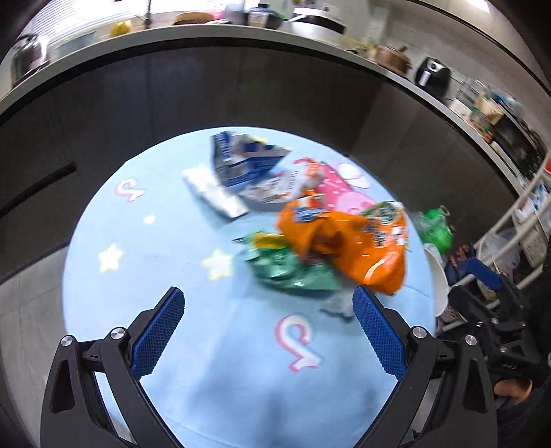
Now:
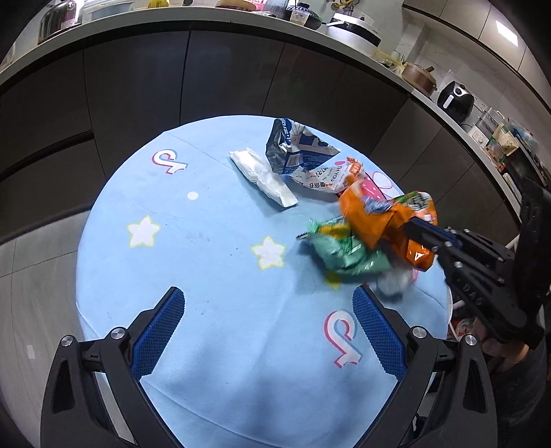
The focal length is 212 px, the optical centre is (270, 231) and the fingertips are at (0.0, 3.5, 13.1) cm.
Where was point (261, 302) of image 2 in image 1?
[212, 310]
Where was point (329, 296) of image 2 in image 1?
[279, 302]
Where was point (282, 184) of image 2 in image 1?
[230, 196]
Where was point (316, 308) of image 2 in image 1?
[266, 314]
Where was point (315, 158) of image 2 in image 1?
[265, 162]
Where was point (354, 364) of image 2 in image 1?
[313, 368]
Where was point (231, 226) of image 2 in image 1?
[183, 243]
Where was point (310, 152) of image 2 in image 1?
[258, 157]
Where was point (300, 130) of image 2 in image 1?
[241, 140]
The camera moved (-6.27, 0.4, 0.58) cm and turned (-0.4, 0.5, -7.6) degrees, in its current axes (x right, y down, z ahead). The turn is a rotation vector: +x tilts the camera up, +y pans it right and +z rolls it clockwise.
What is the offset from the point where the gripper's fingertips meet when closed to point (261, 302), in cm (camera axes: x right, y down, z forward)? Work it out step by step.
In image 1: (212, 310)
Lens distortion: too large to triangulate
Depth ≈ 19.1 cm
Right of the camera ≈ -0.8 cm
Down from the camera ≈ 6.6 cm
Offset = (right, down, depth) - fingertips = (-0.8, 6.6, 19.1) - (0.0, 3.5, 13.1) = (-0.8, 3.1, 6.0) cm
Would closing now pinch that exact spot? no
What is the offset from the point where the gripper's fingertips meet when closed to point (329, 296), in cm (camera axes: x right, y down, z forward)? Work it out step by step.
In image 1: (279, 302)
Lens distortion: small
Without the rotation = (279, 302) rotated by (0.4, -0.5, 7.6) degrees = (268, 301)
Parallax in x = 268 - 329 = -61 px
Pixels from centre = 268 - 270 = -2 px
Depth = (focal length * move right - pixels from centre * move ahead) / parallax = (212 * (-6.27) - (-2) * 0.58) / (-61) = (-1329.24 - (-1.16)) / (-61) = -1328.08 / (-61) = 21.8 cm
Right of the camera ≈ 6.5 cm
Down from the camera ≈ 7.1 cm
Offset = (right, down, depth) - fingertips = (6.5, 7.1, 21.8) - (0.0, 3.5, 13.1) = (6.5, 3.6, 8.7) cm
Would closing now pinch that exact spot? no
